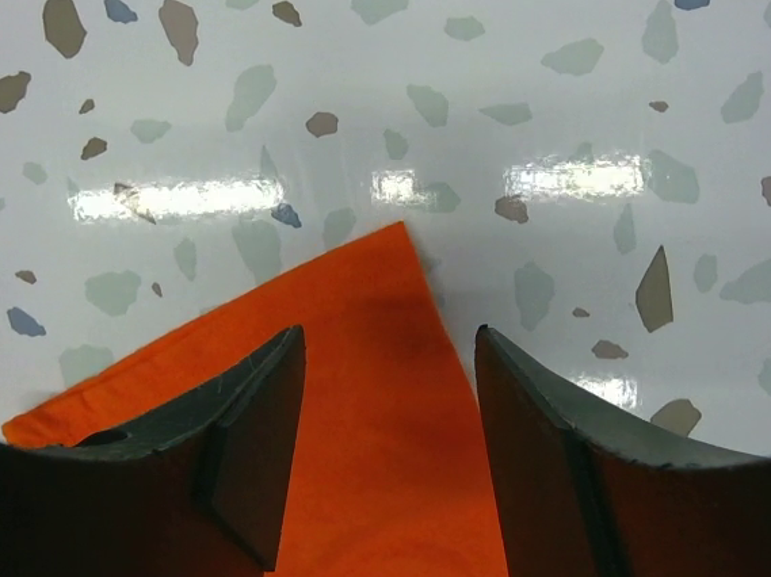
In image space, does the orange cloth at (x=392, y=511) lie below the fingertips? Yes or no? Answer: Yes.
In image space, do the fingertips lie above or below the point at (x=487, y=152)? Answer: Below.
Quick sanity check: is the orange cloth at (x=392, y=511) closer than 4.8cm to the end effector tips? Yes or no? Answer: No.
